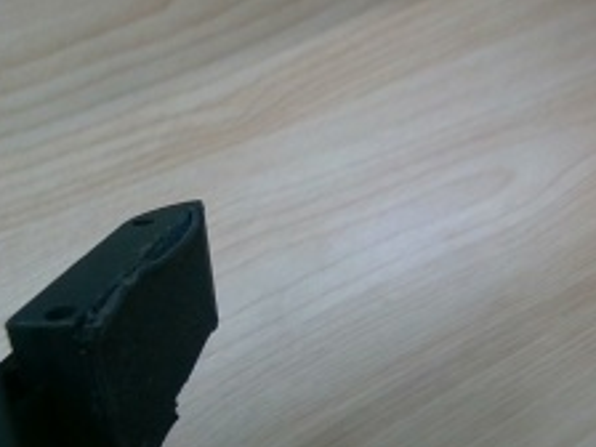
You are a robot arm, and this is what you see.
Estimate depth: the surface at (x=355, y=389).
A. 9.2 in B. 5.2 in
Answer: B
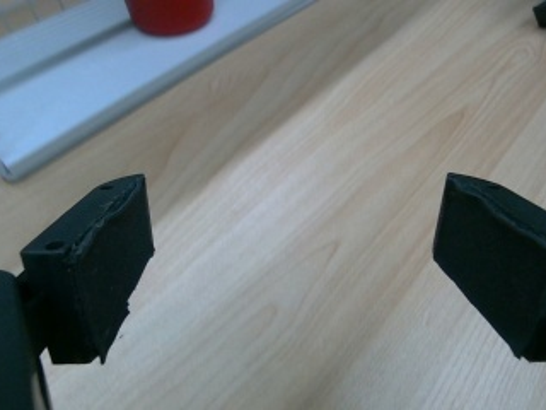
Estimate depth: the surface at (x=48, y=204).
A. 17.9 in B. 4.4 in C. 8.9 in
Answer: C
